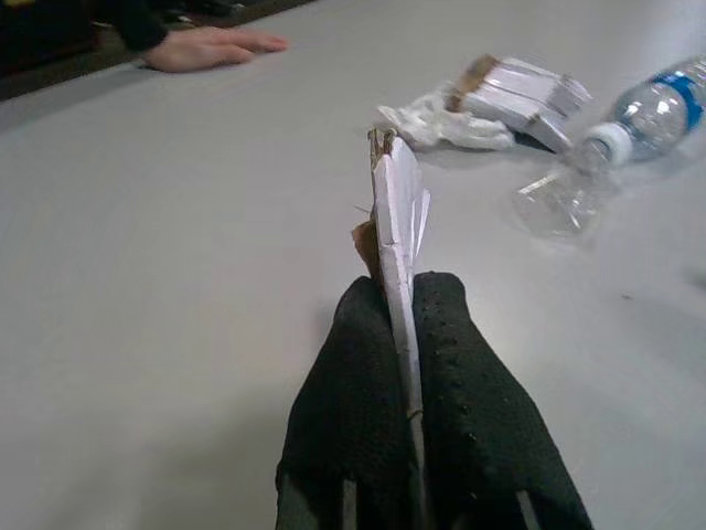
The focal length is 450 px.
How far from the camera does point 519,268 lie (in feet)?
0.790

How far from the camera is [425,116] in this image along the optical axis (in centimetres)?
34.5

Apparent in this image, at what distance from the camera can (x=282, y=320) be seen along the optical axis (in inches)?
8.62

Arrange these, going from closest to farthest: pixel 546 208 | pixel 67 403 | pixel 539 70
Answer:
pixel 67 403 < pixel 546 208 < pixel 539 70

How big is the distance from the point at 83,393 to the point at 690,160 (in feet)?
1.292

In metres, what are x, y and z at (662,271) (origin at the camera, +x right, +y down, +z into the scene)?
(0.161, 0.001, 0.236)

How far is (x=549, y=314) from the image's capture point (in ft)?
0.710

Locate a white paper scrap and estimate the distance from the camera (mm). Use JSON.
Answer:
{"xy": [395, 210], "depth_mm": 82}

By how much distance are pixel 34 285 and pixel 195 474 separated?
0.156 m

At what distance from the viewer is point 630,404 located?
179 mm

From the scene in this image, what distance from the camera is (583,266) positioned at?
241mm

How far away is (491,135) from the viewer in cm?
32.5

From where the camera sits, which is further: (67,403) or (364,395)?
(67,403)

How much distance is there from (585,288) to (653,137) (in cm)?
14.9

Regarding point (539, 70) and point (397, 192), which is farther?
point (539, 70)

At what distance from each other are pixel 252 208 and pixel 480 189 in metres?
0.150

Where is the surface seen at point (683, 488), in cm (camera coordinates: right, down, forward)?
(11.2, 7.5, 15.5)

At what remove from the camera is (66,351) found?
210 millimetres
